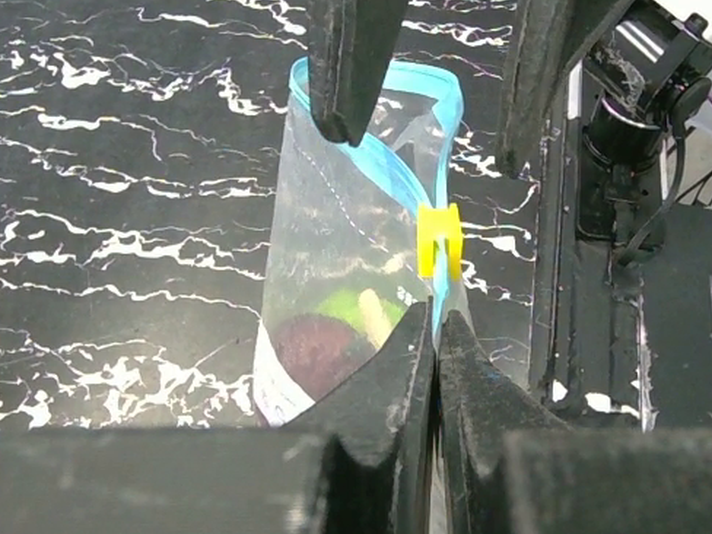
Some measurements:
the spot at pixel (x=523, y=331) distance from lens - 17.4 in.
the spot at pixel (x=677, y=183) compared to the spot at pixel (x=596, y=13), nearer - The spot at pixel (x=596, y=13).
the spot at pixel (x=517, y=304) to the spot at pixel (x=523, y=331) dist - 0.9 in.
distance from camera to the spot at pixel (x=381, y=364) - 4.3 in.
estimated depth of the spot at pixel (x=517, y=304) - 17.8 in.
